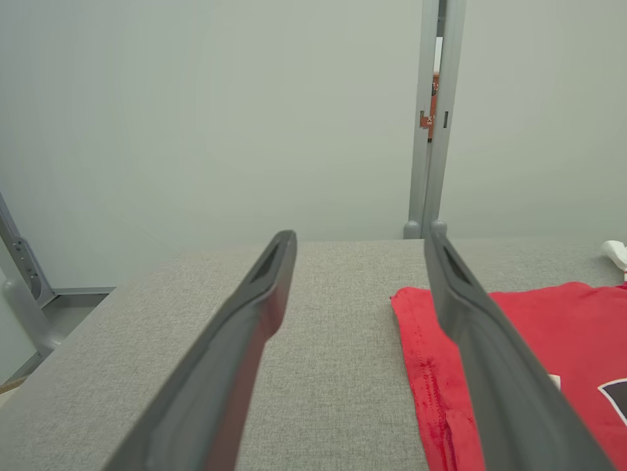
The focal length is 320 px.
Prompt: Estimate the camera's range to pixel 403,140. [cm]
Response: 68.5 cm

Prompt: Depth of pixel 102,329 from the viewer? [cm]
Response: 34.8 cm

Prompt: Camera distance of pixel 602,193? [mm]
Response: 702 mm

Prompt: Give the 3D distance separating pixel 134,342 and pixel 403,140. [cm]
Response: 60.6 cm

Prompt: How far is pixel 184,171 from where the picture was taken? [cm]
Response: 74.8 cm

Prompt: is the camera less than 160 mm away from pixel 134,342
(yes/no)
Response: no

